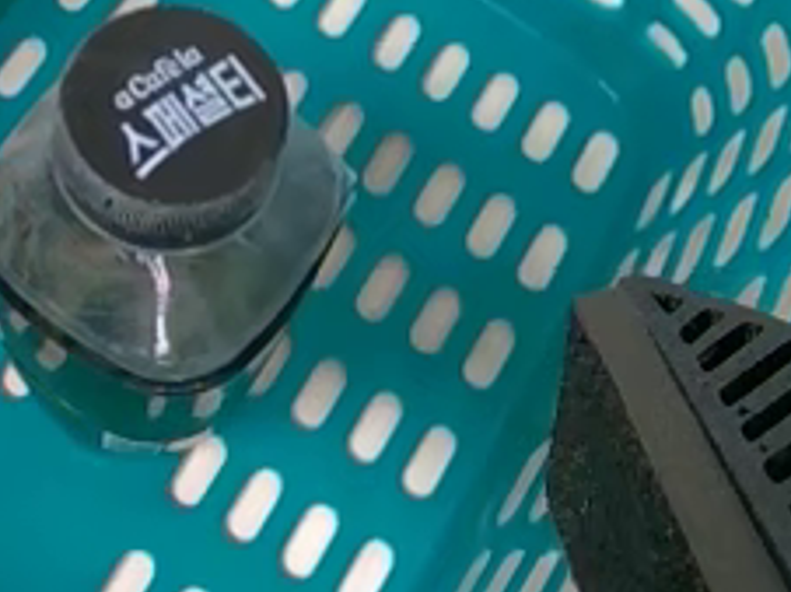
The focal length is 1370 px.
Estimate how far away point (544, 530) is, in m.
0.31
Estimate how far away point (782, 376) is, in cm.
10.0
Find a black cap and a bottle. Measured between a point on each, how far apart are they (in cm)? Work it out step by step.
Black cap: at (173, 99), depth: about 22.9 cm
Bottle: at (155, 215), depth: about 22.4 cm
Gap in the image plane: about 1.9 cm
Depth gap = 22.9 - 22.4 = 0.5 cm
Distance = sqrt(gap in the image plane^2 + depth gap^2) = sqrt(1.9^2 + 0.5^2) = 2.0 cm
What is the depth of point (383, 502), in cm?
37.5
